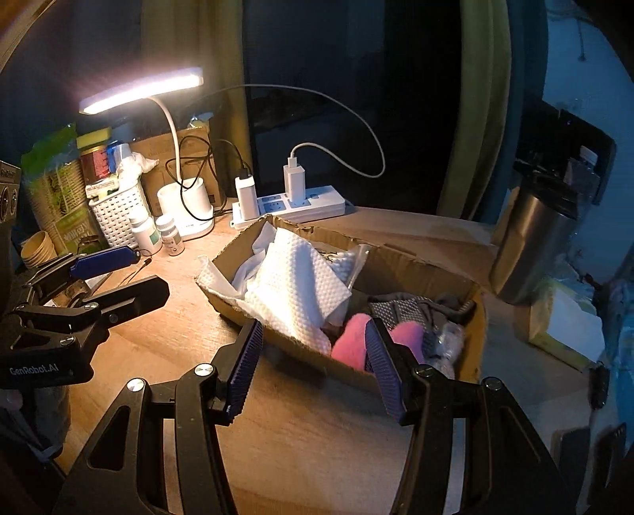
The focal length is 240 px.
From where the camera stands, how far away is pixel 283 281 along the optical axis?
0.737 feet

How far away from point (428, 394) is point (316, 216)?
0.36 meters

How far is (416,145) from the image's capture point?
27.99 inches

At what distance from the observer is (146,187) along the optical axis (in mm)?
385

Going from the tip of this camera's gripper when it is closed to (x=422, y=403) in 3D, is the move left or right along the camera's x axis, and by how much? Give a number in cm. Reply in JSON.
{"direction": "right", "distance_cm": 3.4}

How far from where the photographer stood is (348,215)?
0.42m

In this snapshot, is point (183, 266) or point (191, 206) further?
point (191, 206)

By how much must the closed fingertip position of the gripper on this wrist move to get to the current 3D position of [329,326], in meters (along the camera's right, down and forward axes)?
(0.014, 0.025, 0.088)

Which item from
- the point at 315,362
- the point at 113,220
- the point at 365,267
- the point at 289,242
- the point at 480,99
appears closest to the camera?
the point at 315,362

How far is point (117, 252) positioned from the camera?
0.15m

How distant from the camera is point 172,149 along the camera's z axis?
34.8cm

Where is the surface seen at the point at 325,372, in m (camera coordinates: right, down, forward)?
(0.011, 0.102, 0.205)

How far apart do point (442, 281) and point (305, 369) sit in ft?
0.53

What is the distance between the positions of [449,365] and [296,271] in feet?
0.52

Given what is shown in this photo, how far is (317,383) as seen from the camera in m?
0.21

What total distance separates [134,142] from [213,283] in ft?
1.10

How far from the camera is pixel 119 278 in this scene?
1.013ft

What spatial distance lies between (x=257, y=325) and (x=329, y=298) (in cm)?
11.0

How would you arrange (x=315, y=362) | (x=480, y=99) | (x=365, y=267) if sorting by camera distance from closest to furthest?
(x=315, y=362) < (x=365, y=267) < (x=480, y=99)

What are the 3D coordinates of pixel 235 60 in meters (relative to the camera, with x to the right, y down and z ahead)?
(-0.149, -0.383, 0.336)

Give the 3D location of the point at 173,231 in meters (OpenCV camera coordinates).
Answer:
(-0.212, -0.042, 0.329)

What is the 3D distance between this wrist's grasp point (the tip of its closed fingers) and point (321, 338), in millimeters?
83

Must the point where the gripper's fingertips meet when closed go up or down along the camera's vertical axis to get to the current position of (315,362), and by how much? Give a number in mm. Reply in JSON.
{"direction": "down", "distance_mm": 50}

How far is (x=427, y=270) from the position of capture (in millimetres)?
227

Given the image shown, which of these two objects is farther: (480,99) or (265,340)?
(480,99)

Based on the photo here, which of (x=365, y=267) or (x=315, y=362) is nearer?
(x=315, y=362)

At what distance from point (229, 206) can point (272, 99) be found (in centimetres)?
29.3
